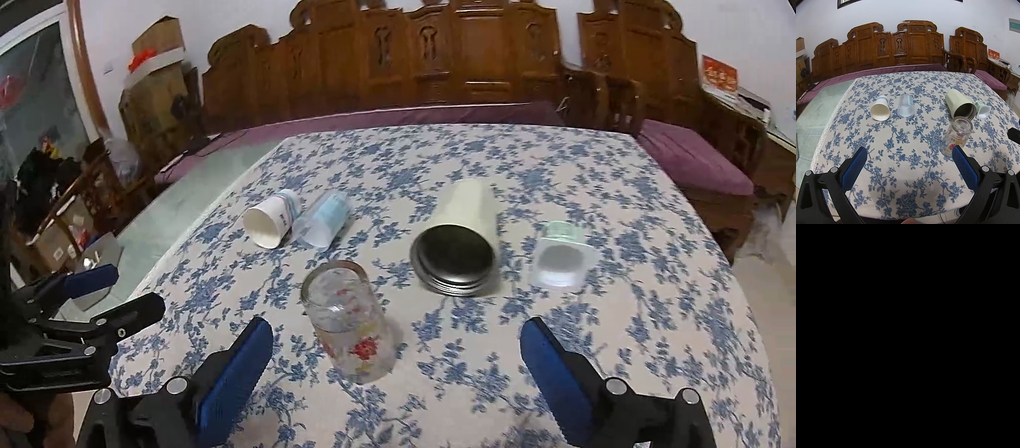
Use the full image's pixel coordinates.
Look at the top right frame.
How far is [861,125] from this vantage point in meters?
0.36

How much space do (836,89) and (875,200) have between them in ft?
2.48

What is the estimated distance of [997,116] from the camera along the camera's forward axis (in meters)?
0.37

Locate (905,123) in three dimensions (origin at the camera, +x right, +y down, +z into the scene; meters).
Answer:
(-0.007, 0.040, 0.361)

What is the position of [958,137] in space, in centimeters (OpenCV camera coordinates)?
(11.0, 5.6, 20.7)

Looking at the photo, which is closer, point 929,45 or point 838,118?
point 838,118

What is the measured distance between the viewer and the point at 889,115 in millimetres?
365

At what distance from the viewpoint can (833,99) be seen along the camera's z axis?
0.53 metres

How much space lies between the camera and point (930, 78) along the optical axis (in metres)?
0.65

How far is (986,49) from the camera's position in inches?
45.45

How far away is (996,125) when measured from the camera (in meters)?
0.33

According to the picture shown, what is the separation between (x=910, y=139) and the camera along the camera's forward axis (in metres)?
0.31

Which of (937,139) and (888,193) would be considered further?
(937,139)

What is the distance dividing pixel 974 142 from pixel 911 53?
130.2 centimetres

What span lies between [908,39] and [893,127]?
1.29 metres

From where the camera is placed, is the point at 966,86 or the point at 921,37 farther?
the point at 921,37

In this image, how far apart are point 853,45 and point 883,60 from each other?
0.52 meters

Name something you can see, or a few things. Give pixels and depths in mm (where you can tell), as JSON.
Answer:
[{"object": "pale green steel-lined tumbler", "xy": [960, 103], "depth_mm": 304}, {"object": "white paper cup", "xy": [880, 109], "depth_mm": 355}, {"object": "small white cup", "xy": [983, 109], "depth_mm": 345}, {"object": "carved wooden bench", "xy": [892, 49], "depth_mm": 1207}, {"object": "clear plastic cup", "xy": [905, 106]}, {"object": "blue-flowered tablecloth", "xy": [903, 154], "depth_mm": 271}]
